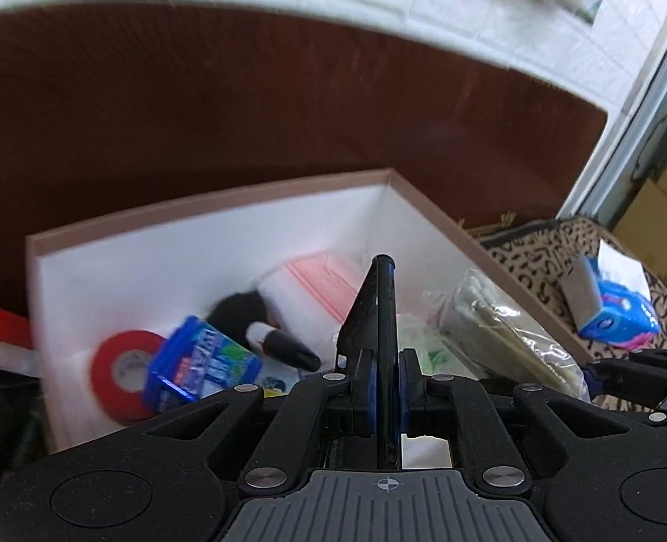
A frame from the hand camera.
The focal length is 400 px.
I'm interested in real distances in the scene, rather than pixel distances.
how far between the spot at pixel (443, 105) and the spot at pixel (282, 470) Straight line: 345 mm.
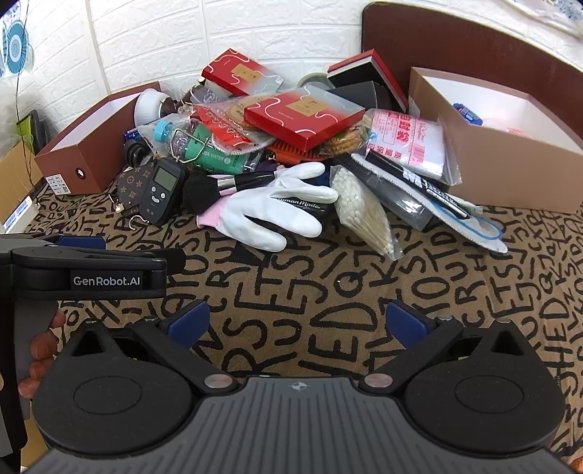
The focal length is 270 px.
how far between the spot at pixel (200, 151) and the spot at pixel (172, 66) Straight line: 370 mm.
